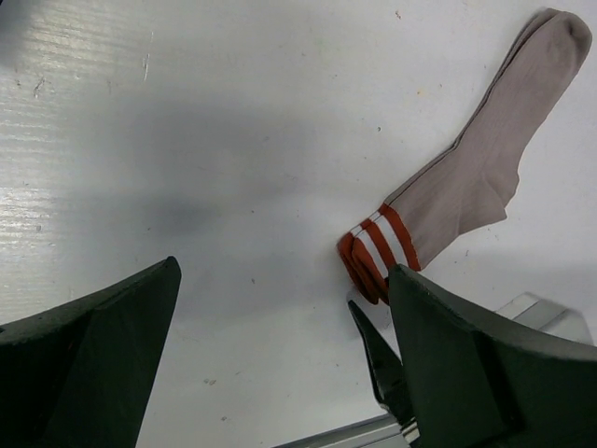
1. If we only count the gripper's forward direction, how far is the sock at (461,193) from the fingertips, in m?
0.149 metres
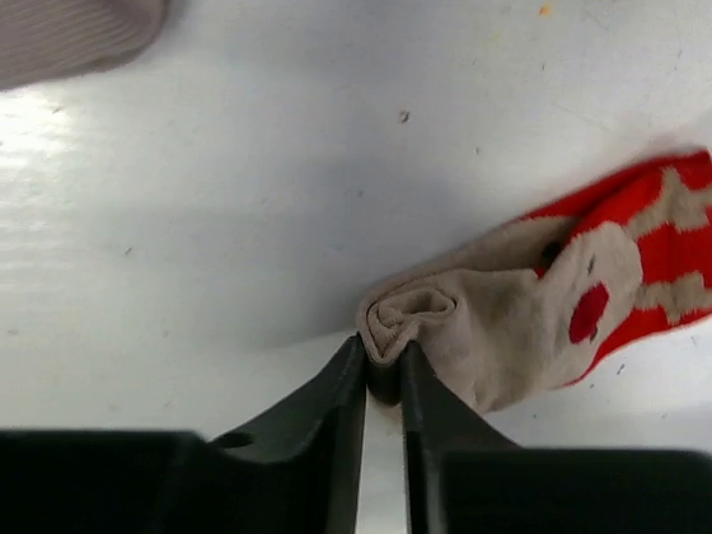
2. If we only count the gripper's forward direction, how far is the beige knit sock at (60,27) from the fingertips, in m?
0.009 metres
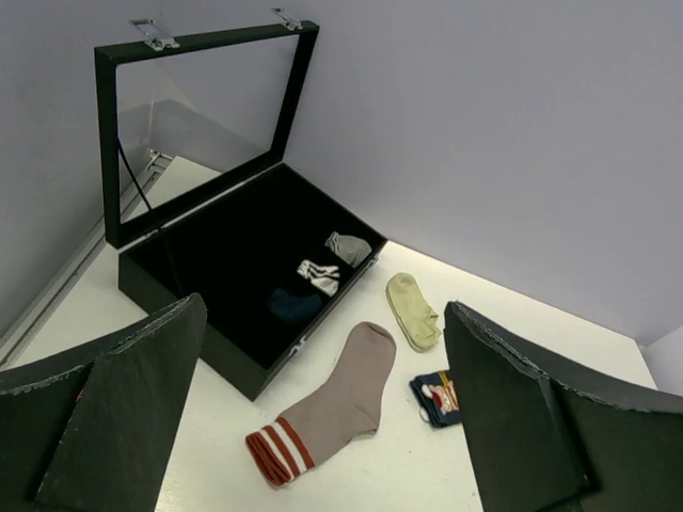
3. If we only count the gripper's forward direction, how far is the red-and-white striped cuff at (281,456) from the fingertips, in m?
0.053 metres
